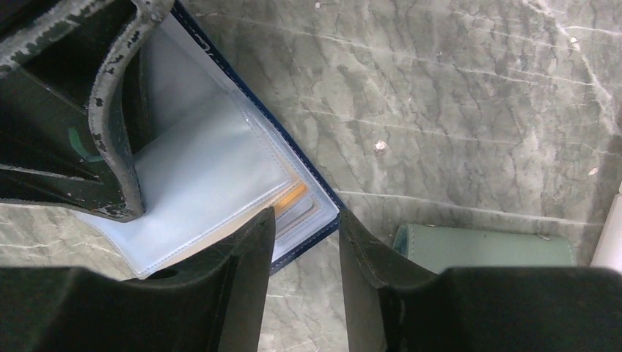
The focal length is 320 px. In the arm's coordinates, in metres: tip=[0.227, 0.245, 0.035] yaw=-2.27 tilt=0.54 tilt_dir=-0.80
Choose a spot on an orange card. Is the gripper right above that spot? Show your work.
Orange card: pixel (293, 196)
Where the gripper would land: (303, 201)
Offset right in the image: about -0.005 m
Offset up in the image: about 0.005 m
Image right, in the arm's axes = (cos(yaw), sin(yaw)) = (cos(-2.27), sin(-2.27)) = (-0.644, -0.765)
Image up, in the arm's axes = (-sin(yaw), cos(yaw)) = (0.765, -0.644)
Move = offset right * image right + offset up * image up = -0.005 * (-0.644, -0.765) + 0.005 * (0.765, -0.644) = (0.007, 0.001) m
Goal = tip + move = (0.227, 0.245) + (0.007, 0.001) = (0.234, 0.246) m
Length of the move = sqrt(0.007^2 + 0.001^2) = 0.007 m
Lined up (within 0.02 m)? 0.007 < 0.02, so yes
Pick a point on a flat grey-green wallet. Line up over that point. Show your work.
Flat grey-green wallet: pixel (484, 250)
Where the gripper would land: (303, 201)
Offset right in the image: about 0.100 m
Offset up in the image: about -0.031 m
Image right, in the arm's axes = (cos(yaw), sin(yaw)) = (cos(-2.27), sin(-2.27)) = (-0.644, -0.765)
Image up, in the arm's axes = (-sin(yaw), cos(yaw)) = (0.765, -0.644)
Move = offset right * image right + offset up * image up = 0.100 * (-0.644, -0.765) + (-0.031) * (0.765, -0.644) = (-0.088, -0.057) m
Goal = tip + move = (0.227, 0.245) + (-0.088, -0.057) = (0.139, 0.188) m
Length of the move = sqrt((-0.088)^2 + (-0.057)^2) = 0.105 m
Already lined up (within 0.02 m)? 0.105 >= 0.02, so no
